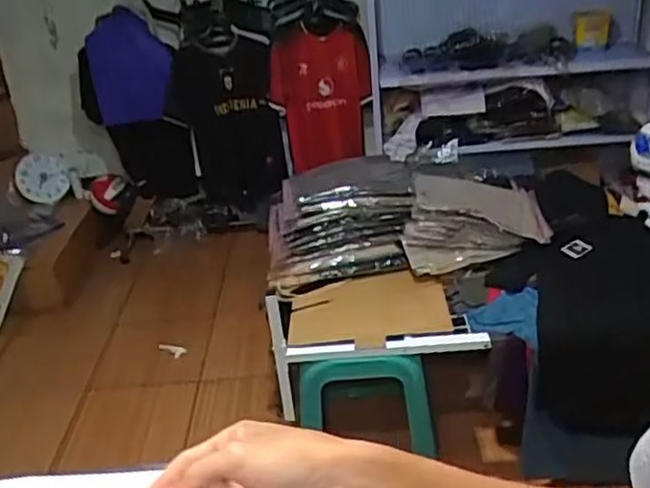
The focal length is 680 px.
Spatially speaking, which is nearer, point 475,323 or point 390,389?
point 475,323

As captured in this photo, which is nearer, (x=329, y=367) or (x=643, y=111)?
(x=329, y=367)

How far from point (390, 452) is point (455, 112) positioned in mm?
2250

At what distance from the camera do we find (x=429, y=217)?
69.56 inches

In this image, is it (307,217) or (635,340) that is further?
(307,217)

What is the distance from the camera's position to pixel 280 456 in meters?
0.456

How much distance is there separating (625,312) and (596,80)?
3.874 ft

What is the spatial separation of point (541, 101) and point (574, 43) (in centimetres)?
23.1

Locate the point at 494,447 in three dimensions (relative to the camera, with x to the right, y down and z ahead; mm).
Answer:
(471, 564, 1864)

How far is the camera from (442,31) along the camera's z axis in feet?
7.739

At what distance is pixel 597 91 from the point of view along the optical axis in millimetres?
2501

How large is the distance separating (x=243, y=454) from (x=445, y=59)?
223.5cm

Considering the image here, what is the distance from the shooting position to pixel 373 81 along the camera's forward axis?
8.437ft

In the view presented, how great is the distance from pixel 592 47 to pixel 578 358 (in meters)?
1.353

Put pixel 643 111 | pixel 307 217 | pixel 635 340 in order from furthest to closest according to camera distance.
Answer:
pixel 643 111 → pixel 307 217 → pixel 635 340

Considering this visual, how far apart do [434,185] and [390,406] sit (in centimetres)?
63.1

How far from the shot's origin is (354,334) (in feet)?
6.132

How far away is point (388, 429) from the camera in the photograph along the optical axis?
6.476 feet

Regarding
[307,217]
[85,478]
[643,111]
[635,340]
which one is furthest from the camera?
[643,111]

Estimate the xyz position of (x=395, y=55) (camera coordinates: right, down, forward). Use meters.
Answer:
(0.247, -0.662, 2.383)

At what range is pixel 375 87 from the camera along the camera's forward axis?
8.547 feet

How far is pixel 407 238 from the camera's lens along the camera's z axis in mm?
1841

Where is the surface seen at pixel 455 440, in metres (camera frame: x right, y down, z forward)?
(0.383, 0.576, 1.980)
